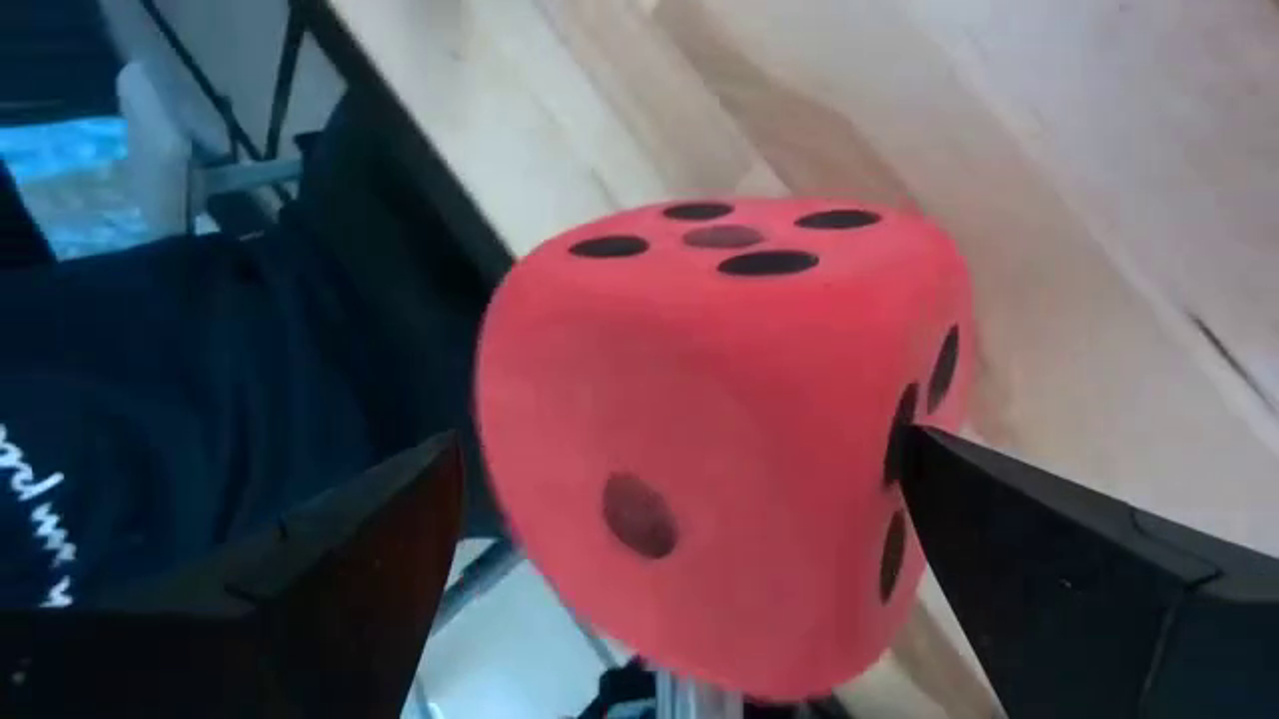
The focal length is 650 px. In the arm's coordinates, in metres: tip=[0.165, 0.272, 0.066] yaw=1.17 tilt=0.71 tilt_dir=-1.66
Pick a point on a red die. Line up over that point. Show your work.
Red die: pixel (722, 338)
Going straight down, the gripper lands at: (874, 307)
Gap right in the image ≈ 0.006 m (as if seen from straight overhead; perspective puts the point's pixel left of the landing spot)
Gap up in the image ≈ 0.030 m (as if seen from straight overhead; perspective puts the point's pixel below the landing spot)
Image right, in the arm's axes = (cos(yaw), sin(yaw)) = (cos(1.17), sin(1.17)) = (0.390, 0.921)
Image up, in the arm's axes = (-sin(yaw), cos(yaw)) = (-0.921, 0.390)
Move = gap right × image right + gap up × image up = 0.006 × (0.390, 0.921) + 0.030 × (-0.921, 0.390) = (-0.025, 0.017) m
Goal = tip + move = (0.165, 0.272) + (-0.025, 0.017) = (0.140, 0.289) m
Length of the move = √((-0.025)² + 0.017²) = 0.030 m
Lined up already (within 0.02 m)? 0.030 ≥ 0.02, so no
